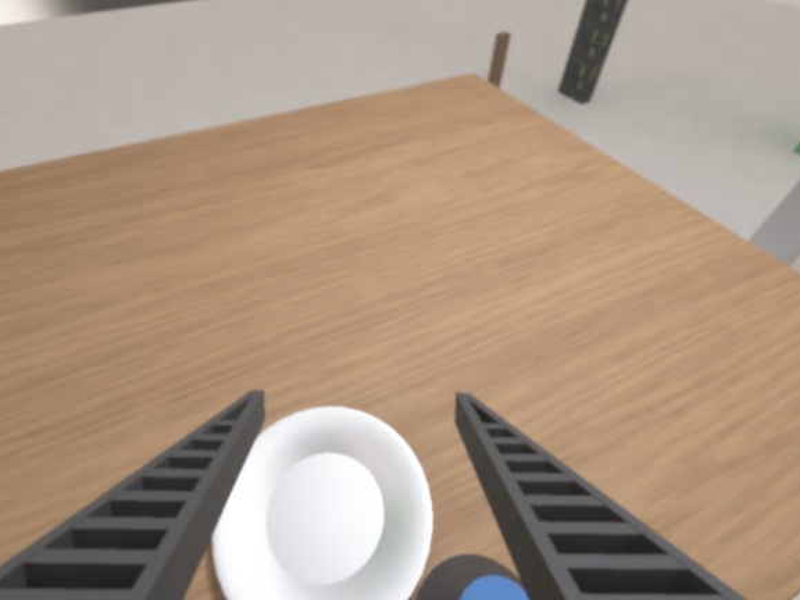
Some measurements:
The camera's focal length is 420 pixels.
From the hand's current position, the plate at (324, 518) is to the left.
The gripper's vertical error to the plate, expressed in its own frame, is 14 centimetres down.
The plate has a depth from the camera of 29 centimetres.
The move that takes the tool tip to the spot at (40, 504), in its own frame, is 23 centimetres left, 14 centimetres down and 13 centimetres forward.
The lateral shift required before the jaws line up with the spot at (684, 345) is 30 centimetres right.
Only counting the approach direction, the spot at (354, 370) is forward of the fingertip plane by 22 centimetres.
